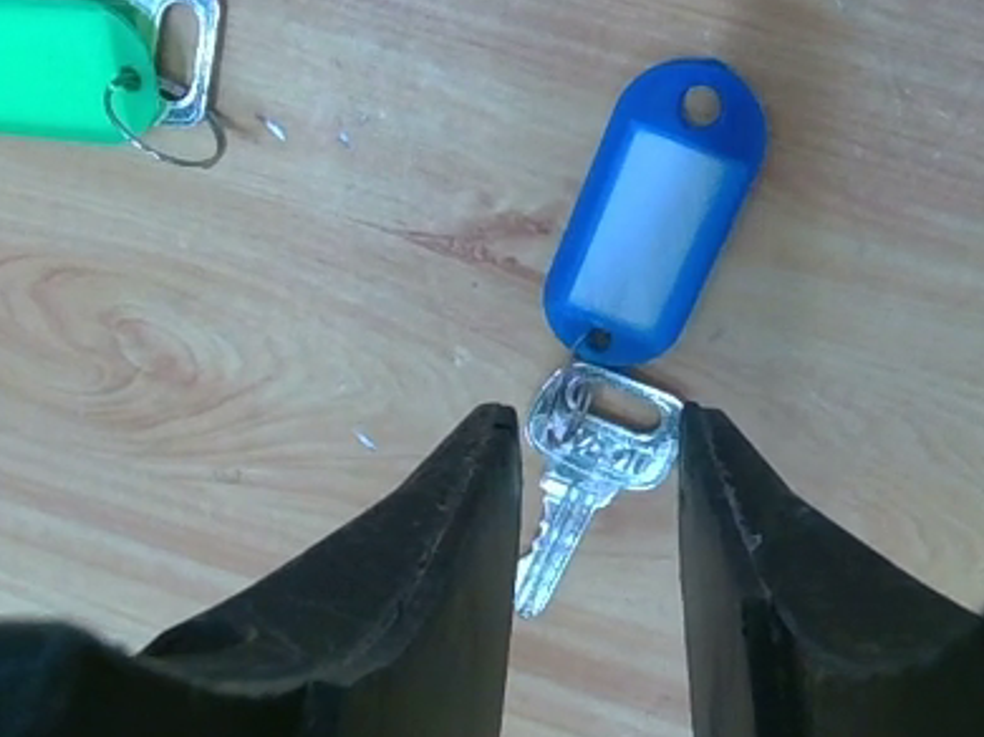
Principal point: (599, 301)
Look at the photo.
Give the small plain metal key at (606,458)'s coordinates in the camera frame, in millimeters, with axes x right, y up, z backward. (1, -26, -177)
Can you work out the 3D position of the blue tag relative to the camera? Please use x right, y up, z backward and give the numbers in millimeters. (11, 21, -153)
